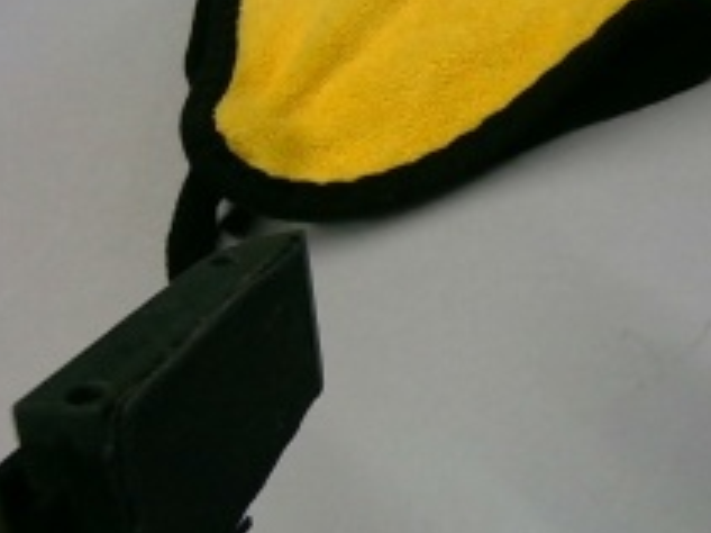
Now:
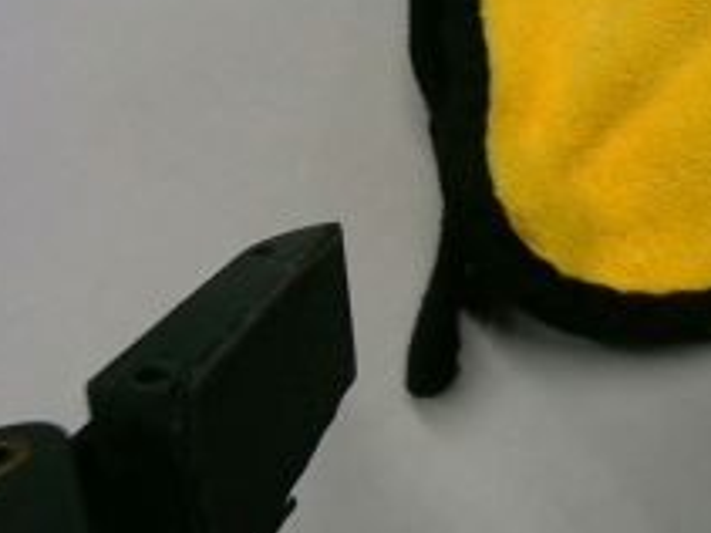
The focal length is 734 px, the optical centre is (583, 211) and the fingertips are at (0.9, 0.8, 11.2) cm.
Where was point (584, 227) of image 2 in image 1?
[294, 144]
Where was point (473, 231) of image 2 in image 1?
[203, 159]
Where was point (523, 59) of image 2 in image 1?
[269, 47]
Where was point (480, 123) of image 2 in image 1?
[219, 90]
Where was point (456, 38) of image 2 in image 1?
[213, 40]
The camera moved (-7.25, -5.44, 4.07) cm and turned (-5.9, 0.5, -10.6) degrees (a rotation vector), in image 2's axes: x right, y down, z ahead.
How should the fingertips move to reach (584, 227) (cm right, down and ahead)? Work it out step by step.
Same point in image 1: (294, 144)
Lens distortion: small
With the camera's turn undone = (294, 144) rotated by (5.9, -0.5, 10.6) degrees = (306, 13)
Disparity in x = 306 - 584 = -278 px
Pixels from centre = 306 - 583 = -277 px
Depth = (focal length × move right - pixels from centre × move ahead) / disparity = (734 × (-7.25) - (-277) × 4.07) / (-278) = (-5321.5 - (-1127.39)) / (-278) = -4194.11 / (-278) = 15.1 cm
Right of the camera = (x - centre x) × depth / focal length = (584 - 583) × 15.1 / 734 = 0.0 cm
Down from the camera = (y - centre y) × depth / focal length = (227 - 211) × 15.1 / 734 = 0.3 cm
From the fingertips = (right, down, depth) - fingertips = (0.0, 0.3, 15.1) - (0.9, 0.8, 11.2) = (-0.9, -0.5, 3.9) cm
If I closed now, would that point be between the fingertips? no
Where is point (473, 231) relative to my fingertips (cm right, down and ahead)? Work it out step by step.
Same point in image 1: (203, 159)
Lens distortion: small
With the camera's turn undone = (203, 159) rotated by (5.9, -0.5, 10.6) degrees = (212, 11)
Disparity in x = 212 - 473 = -261 px
Pixels from centre = 212 - 583 = -371 px
Depth = (focal length × move right - pixels from centre × move ahead) / disparity = (734 × (-7.25) - (-371) × 4.07) / (-261) = (-5321.5 - (-1509.97)) / (-261) = -3811.53 / (-261) = 14.6 cm
Right of the camera = (x - centre x) × depth / focal length = (473 - 583) × 14.6 / 734 = -2.2 cm
Down from the camera = (y - centre y) × depth / focal length = (231 - 211) × 14.6 / 734 = 0.4 cm
From the fingertips = (right, down, depth) - fingertips = (-2.2, 0.4, 14.6) - (0.9, 0.8, 11.2) = (-3.1, -0.4, 3.4) cm
If I closed now, would that point be between the fingertips? no
